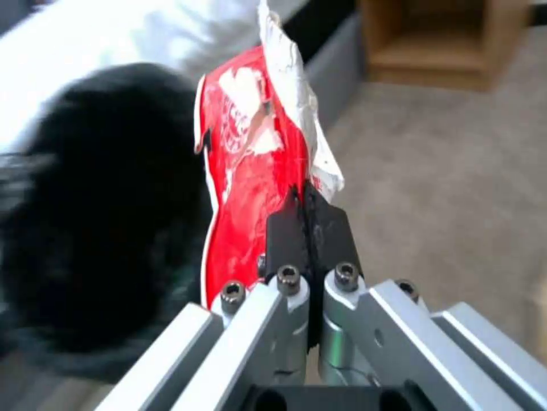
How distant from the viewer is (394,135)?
86.0 centimetres

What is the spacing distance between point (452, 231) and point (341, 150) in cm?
39.6

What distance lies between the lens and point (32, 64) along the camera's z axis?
49.1 centimetres

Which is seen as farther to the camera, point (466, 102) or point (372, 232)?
point (466, 102)

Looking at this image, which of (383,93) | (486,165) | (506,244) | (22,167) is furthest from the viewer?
(383,93)

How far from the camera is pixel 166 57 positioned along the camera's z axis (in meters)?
0.611

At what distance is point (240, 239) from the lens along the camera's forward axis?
13.7 cm

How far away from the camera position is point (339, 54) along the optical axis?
966mm

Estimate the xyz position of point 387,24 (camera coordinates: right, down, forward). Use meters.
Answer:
(0.434, -0.521, 1.052)

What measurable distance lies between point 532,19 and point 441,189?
63.9cm

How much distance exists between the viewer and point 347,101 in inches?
41.27

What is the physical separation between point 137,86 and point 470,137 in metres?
0.801

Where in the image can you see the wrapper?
(250, 165)

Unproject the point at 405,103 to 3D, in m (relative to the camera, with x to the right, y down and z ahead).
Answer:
(0.443, -0.261, 0.931)

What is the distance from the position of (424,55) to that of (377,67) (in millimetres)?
165

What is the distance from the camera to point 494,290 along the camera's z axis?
50.4 cm

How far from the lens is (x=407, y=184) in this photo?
0.727m

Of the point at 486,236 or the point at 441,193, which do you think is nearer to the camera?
the point at 486,236
